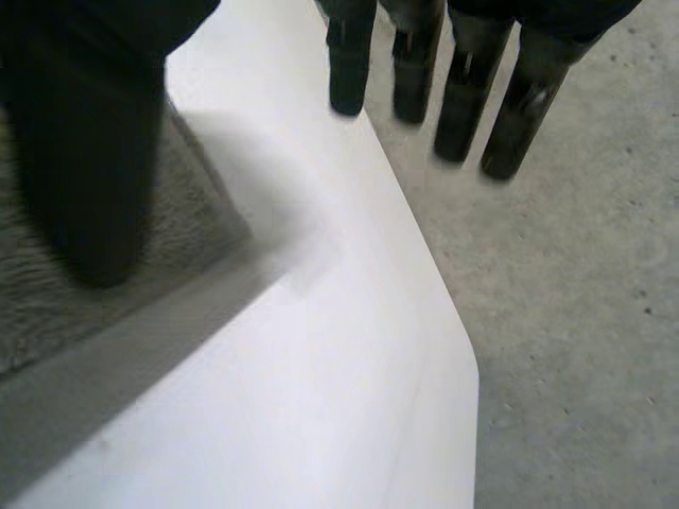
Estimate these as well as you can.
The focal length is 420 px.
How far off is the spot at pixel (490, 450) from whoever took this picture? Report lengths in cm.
61
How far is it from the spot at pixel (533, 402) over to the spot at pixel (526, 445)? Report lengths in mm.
74
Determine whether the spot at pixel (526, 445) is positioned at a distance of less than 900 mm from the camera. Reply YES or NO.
YES
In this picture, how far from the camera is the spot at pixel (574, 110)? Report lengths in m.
0.46
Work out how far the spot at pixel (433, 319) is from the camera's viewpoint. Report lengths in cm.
47
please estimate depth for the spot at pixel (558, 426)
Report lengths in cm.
57
